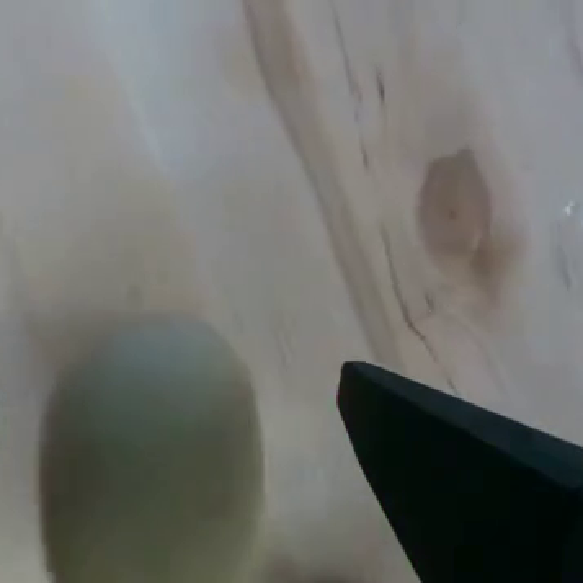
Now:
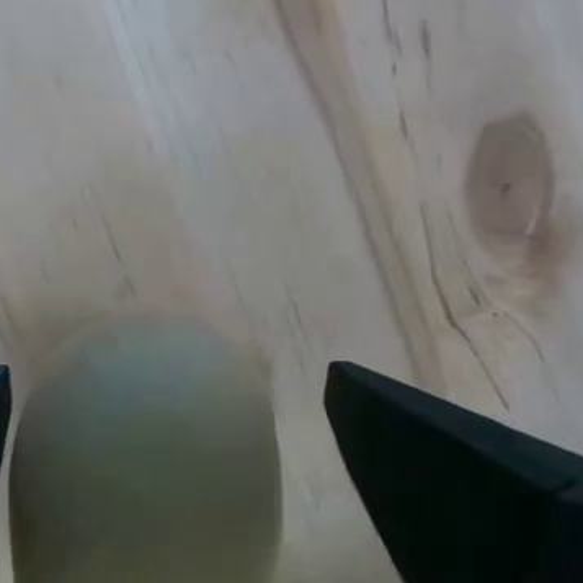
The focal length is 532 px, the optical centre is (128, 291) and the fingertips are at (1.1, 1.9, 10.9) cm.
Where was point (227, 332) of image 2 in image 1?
[220, 333]
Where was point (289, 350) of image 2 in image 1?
[273, 349]
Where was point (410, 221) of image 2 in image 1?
[373, 240]
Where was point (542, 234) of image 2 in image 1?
[483, 251]
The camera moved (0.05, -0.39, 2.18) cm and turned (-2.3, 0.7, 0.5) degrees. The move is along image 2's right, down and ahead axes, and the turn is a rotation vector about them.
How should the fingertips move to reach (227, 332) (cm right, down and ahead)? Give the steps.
In image 1: (220, 333)
Lens distortion: small
With the camera's turn undone = (220, 333) rotated by (2.3, -0.7, -0.5) degrees = (213, 311)
Shift in y = 311 - 332 = -21 px
Pixels from centre = 311 - 291 = 20 px
Depth = (focal length × move down - pixels from centre × move ahead) / shift = (532 × (-0.39) - 20 × 2.18) / (-21) = (-207.48 - 43.6) / (-21) = -251.08 / (-21) = 12.0 cm
Right of the camera = (x - centre x) × depth / focal length = (227 - 128) × 12.0 / 532 = 2.2 cm
Down from the camera = (y - centre y) × depth / focal length = (332 - 291) × 12.0 / 532 = 0.9 cm
Offset = (right, down, depth) - fingertips = (2.2, 0.9, 12.0) - (1.1, 1.9, 10.9) = (1.1, -1.0, 1.1) cm
Would the fingertips close on that exact spot? maybe
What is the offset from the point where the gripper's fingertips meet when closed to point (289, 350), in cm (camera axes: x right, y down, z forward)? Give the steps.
In image 1: (273, 349)
Lens distortion: small
With the camera's turn undone = (273, 349) rotated by (2.3, -0.7, -0.5) degrees = (266, 326)
Shift in y = 326 - 350 = -24 px
Pixels from centre = 326 - 291 = 35 px
Depth = (focal length × move down - pixels from centre × move ahead) / shift = (532 × (-0.39) - 35 × 2.18) / (-24) = (-207.48 - 76.3) / (-24) = -283.78 / (-24) = 11.8 cm
Right of the camera = (x - centre x) × depth / focal length = (289 - 128) × 11.8 / 532 = 3.6 cm
Down from the camera = (y - centre y) × depth / focal length = (350 - 291) × 11.8 / 532 = 1.3 cm
Offset = (right, down, depth) - fingertips = (3.6, 1.3, 11.8) - (1.1, 1.9, 10.9) = (2.5, -0.6, 0.9) cm
Would the fingertips close on that exact spot? maybe
